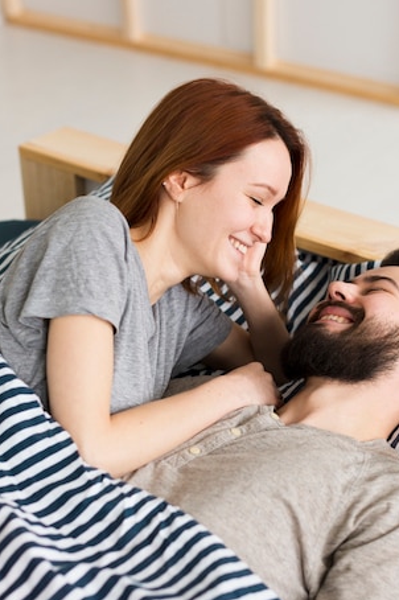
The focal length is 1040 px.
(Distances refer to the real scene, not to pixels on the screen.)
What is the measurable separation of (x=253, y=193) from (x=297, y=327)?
0.41 metres

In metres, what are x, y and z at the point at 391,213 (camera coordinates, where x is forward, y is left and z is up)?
(3.30, -0.61, 0.28)

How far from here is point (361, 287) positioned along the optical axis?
1.69m

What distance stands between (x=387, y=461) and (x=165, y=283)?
47cm

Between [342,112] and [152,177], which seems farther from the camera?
[342,112]

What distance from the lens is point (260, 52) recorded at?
438cm

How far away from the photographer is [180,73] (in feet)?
14.9

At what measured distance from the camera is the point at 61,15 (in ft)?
16.7

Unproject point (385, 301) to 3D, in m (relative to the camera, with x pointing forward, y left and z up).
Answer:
(1.63, -0.29, 0.00)

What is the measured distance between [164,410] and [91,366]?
14 centimetres

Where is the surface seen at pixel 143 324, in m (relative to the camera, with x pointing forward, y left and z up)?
(1.61, 0.09, -0.04)

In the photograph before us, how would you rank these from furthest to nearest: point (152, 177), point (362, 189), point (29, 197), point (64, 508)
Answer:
1. point (362, 189)
2. point (29, 197)
3. point (152, 177)
4. point (64, 508)

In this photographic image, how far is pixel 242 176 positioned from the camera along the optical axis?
1.65 m

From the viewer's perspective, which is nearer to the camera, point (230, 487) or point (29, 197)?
point (230, 487)

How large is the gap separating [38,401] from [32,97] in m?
3.08

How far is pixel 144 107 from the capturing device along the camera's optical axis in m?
4.20

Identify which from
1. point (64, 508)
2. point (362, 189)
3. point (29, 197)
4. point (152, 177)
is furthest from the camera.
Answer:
point (362, 189)

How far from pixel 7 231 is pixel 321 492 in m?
1.19

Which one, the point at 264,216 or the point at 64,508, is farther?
the point at 264,216

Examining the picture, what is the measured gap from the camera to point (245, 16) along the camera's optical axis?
442 cm

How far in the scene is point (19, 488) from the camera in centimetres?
145

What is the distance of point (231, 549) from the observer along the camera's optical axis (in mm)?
1353

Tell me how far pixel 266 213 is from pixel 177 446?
409 millimetres
